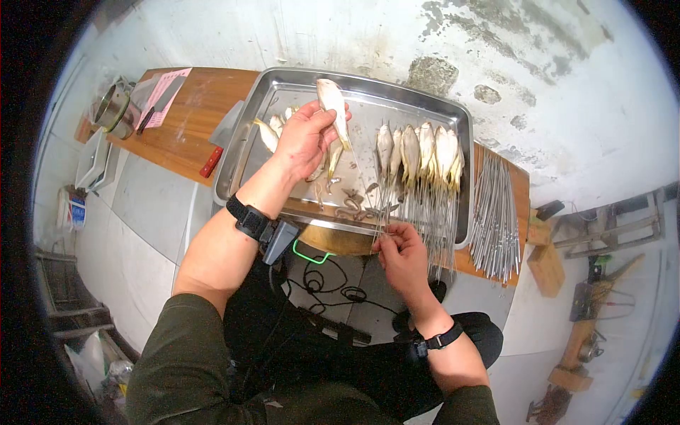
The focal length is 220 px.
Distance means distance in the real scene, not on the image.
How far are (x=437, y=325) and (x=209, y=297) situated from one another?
33.2 centimetres

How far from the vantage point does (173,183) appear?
744mm

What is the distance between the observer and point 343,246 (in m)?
0.462

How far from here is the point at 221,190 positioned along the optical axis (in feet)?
1.347

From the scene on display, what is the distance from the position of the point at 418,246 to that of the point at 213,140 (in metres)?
0.619

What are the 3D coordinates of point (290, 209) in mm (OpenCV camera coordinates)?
(-157, -9, 445)

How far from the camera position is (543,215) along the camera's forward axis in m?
0.847

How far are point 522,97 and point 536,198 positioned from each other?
613 mm

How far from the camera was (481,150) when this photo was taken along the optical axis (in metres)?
0.641

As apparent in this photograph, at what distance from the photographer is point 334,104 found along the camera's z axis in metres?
0.310

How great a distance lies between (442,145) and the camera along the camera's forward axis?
1.502ft

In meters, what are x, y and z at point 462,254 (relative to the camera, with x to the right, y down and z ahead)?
(0.276, 0.115, 0.561)

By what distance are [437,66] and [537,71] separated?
25.6 centimetres

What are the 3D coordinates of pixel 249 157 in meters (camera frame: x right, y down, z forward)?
(-0.283, -0.138, 0.473)

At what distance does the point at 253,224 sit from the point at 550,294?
4.991ft

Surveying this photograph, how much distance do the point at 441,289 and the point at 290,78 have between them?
0.908m

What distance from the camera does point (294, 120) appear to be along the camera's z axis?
0.965ft

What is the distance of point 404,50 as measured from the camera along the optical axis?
407mm
